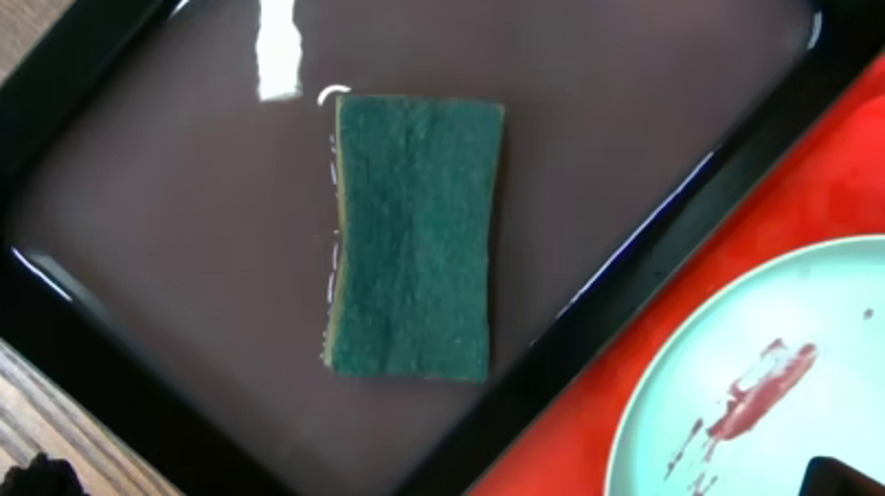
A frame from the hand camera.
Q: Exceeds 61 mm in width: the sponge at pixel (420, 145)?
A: Nope.
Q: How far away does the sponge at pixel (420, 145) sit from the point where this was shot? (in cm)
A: ~22.2 cm.
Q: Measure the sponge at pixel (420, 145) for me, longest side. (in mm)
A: ~88 mm.
